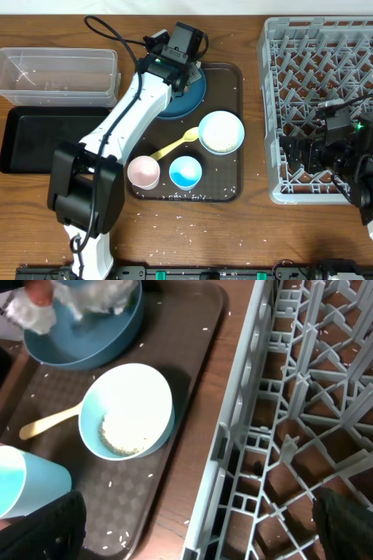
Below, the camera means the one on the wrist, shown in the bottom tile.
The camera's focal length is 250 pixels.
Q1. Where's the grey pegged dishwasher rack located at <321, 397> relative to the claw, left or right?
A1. right

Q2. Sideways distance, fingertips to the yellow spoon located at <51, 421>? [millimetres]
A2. 214 mm left

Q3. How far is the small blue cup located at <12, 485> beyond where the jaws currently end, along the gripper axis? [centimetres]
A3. ~17.8 cm

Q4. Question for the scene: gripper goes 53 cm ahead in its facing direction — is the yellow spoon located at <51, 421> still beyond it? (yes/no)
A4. no

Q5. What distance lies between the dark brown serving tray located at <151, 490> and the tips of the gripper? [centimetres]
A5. ~21.5 cm

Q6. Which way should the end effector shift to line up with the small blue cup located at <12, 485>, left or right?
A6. left

